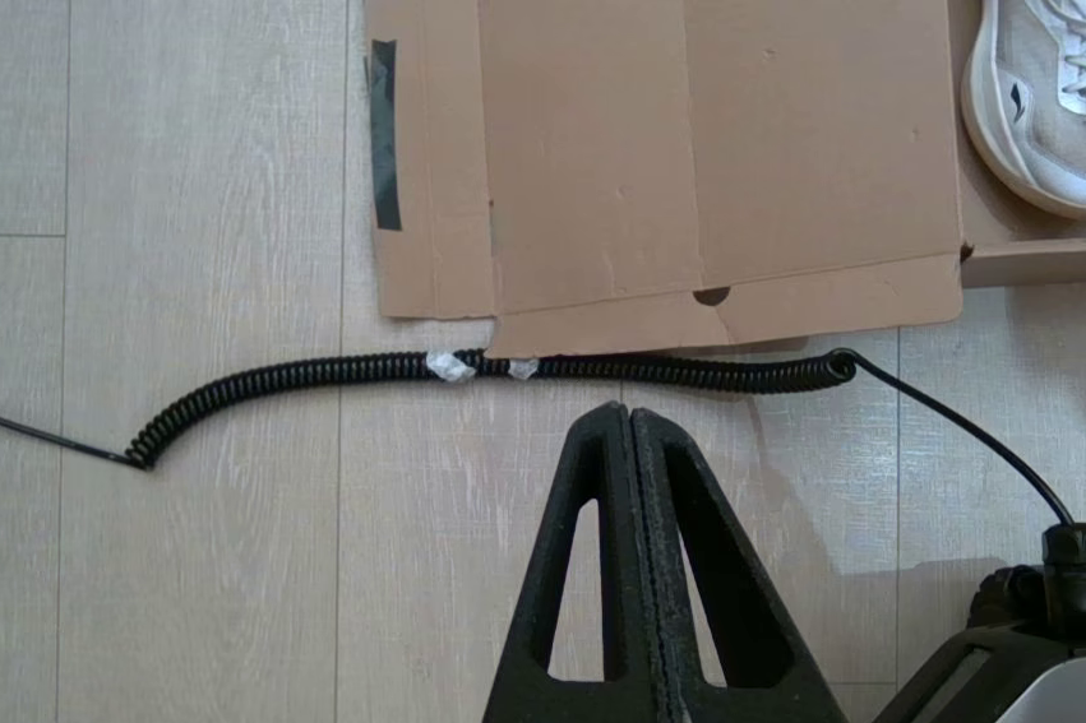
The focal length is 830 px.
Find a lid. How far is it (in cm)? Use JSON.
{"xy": [708, 154], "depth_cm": 55.6}
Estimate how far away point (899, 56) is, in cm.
49.8
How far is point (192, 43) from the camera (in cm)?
60.5
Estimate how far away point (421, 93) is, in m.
0.605
